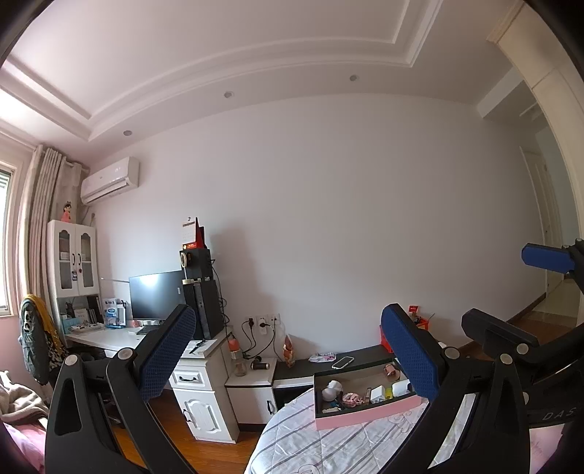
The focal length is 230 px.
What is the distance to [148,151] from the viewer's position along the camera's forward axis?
1.80 m

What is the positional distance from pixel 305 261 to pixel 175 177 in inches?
51.63

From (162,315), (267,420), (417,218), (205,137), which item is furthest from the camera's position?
(205,137)

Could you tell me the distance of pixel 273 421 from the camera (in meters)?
0.47

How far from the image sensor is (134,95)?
1.26m

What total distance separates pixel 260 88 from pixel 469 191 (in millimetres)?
2123

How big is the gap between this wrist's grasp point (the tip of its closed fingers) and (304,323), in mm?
1513

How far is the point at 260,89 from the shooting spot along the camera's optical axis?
1.58m

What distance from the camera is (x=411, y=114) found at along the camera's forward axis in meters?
1.69

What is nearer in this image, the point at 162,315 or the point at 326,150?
the point at 162,315

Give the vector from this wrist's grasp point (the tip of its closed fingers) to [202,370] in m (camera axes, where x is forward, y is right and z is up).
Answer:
(0.871, -0.447, -0.665)

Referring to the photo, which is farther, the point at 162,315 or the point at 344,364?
the point at 162,315

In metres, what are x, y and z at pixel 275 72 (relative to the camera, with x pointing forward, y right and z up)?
(1.385, -0.083, 1.299)

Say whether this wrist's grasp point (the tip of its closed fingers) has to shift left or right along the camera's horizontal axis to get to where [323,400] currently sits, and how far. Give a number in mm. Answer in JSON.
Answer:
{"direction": "right", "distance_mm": 108}

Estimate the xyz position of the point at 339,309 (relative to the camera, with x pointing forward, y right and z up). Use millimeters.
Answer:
(1528, 382, -500)

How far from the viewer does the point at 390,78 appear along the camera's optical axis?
4.825 ft

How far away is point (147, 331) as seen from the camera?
4.595ft

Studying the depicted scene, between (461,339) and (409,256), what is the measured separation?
100.3 cm

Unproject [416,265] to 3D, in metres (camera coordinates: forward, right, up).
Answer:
(1.533, 1.014, -0.203)

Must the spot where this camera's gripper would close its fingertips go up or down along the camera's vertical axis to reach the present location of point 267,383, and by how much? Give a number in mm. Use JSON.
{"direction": "down", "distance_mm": 818}

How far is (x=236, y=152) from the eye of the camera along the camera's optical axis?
1729 mm

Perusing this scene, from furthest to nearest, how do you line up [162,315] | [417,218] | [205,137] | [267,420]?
1. [205,137]
2. [417,218]
3. [162,315]
4. [267,420]

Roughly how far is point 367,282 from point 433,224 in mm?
753

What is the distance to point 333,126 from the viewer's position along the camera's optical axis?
1711mm

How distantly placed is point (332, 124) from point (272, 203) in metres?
0.87

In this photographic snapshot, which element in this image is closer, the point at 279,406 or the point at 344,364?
the point at 279,406

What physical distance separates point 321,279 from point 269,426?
1177 millimetres
